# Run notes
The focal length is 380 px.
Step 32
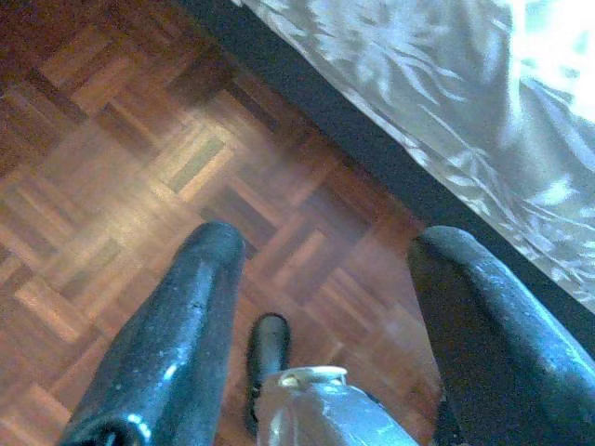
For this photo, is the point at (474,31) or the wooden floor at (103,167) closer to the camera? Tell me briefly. The point at (474,31) is closest.
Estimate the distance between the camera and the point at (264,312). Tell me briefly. Roughly 68 centimeters from the viewpoint.
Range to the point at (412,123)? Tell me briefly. Its depth is about 45 centimeters.
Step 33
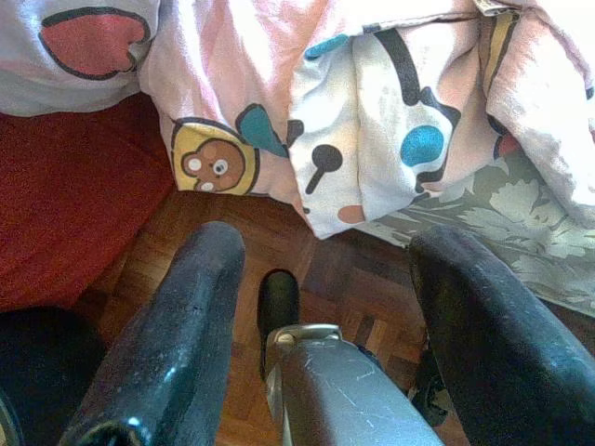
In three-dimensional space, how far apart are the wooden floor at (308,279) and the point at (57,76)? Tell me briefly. Estimated: 52 centimeters.
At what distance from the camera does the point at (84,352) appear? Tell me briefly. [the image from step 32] About 63 centimeters from the camera.
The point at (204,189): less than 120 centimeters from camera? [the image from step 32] Yes
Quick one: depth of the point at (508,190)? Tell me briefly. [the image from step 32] Around 42 centimeters.
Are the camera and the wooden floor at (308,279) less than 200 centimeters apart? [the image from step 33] Yes
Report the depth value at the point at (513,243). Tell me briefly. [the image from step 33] That's 35 centimeters.
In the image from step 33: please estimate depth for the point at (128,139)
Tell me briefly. Approximately 46 centimeters.
